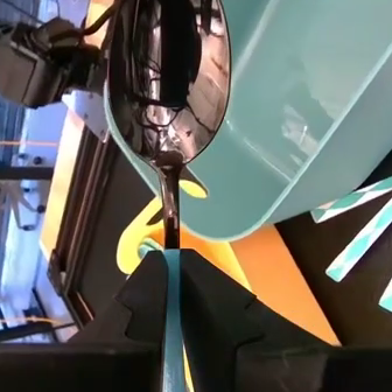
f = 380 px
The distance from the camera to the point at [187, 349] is 9 cm.
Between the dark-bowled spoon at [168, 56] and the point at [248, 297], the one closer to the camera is the point at [248, 297].
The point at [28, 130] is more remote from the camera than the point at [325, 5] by 252 cm.
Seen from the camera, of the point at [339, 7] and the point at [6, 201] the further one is the point at [6, 201].
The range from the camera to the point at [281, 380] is 5 cm.
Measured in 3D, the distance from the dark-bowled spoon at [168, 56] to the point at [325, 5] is 23 cm.
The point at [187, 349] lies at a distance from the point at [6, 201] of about 328 cm.
